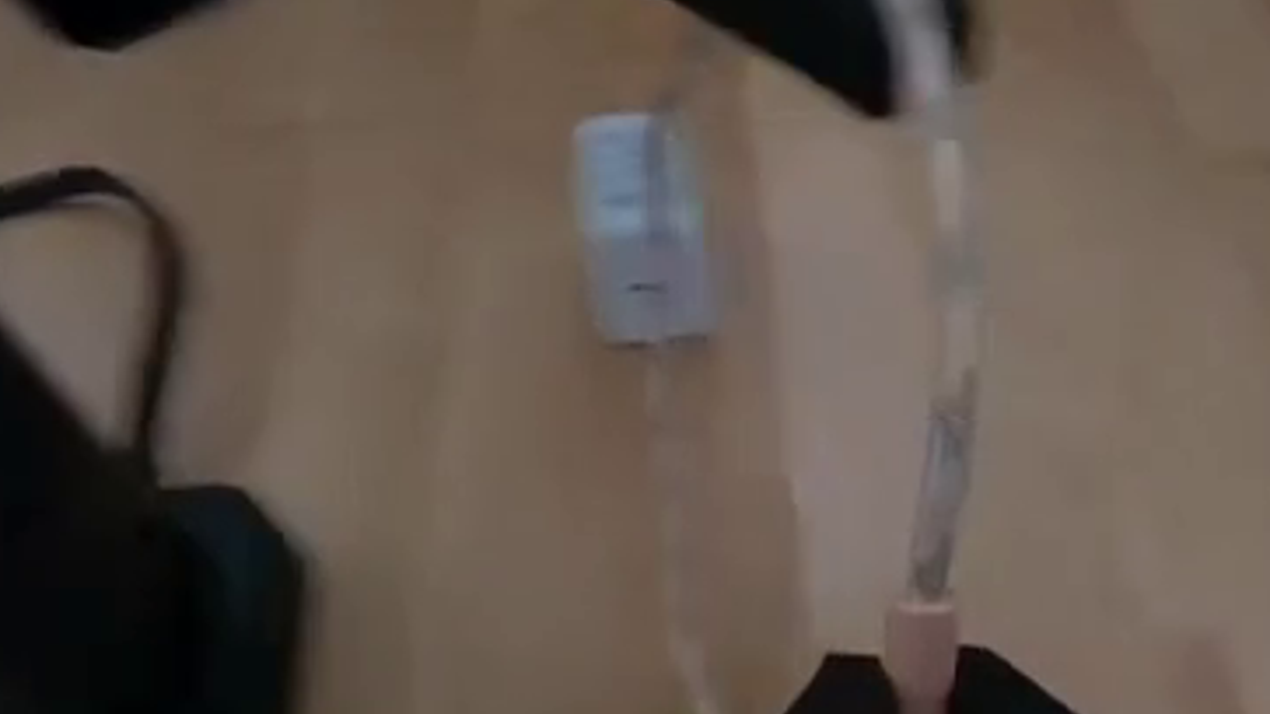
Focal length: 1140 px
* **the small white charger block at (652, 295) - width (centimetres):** 2.9
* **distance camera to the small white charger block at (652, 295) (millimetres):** 286
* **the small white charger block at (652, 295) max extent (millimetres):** 58
